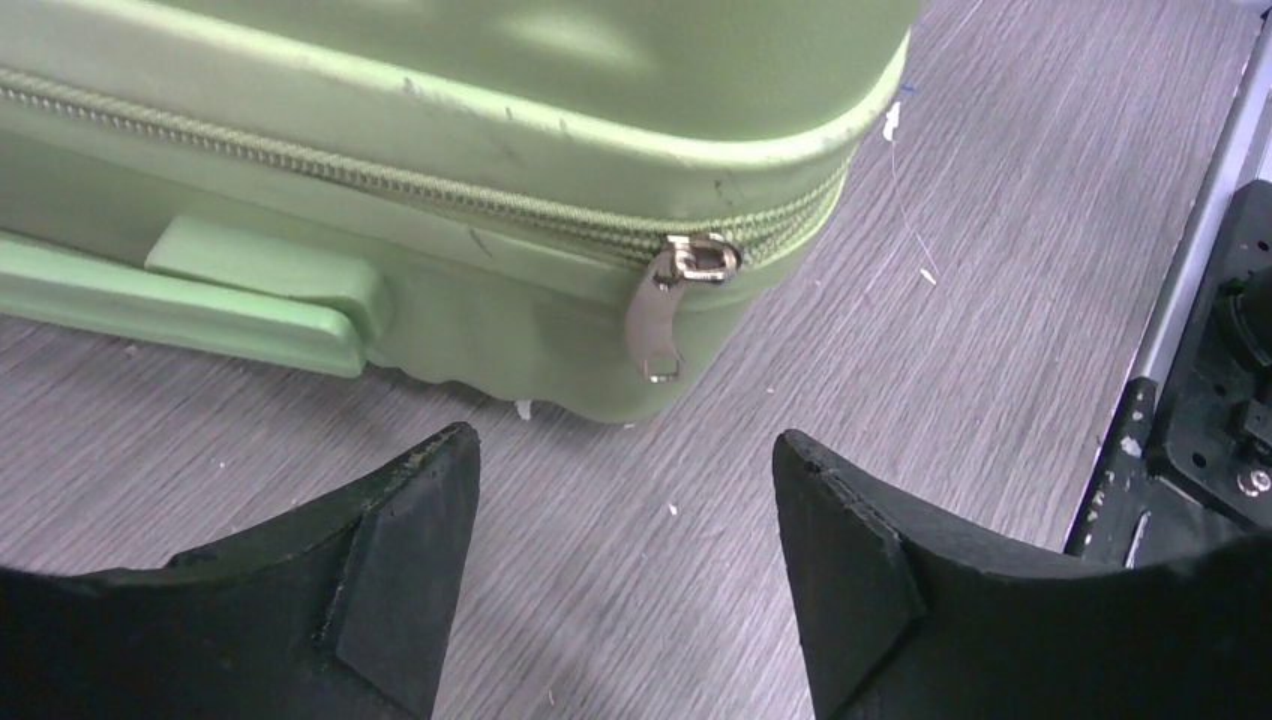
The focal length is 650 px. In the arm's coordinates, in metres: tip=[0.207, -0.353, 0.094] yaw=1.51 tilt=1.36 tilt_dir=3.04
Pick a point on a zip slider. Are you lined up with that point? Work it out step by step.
Zip slider: at (699, 258)
Going straight down, the gripper lands at: (591, 522)
Offset right in the picture ≈ 0.005 m
Offset up in the picture ≈ 0.012 m
Picture right, in the arm's axes = (cos(yaw), sin(yaw)) = (cos(1.51), sin(1.51)) = (0.061, 0.998)
Picture up, in the arm's axes = (-sin(yaw), cos(yaw)) = (-0.998, 0.061)
Move = offset right × picture right + offset up × picture up = 0.005 × (0.061, 0.998) + 0.012 × (-0.998, 0.061) = (-0.012, 0.006) m
Goal = tip + move = (0.207, -0.353) + (-0.012, 0.006) = (0.195, -0.347) m
Distance to move = √((-0.012)² + 0.006²) = 0.013 m
Lined up (within 0.02 m)? 0.013 < 0.02, so yes
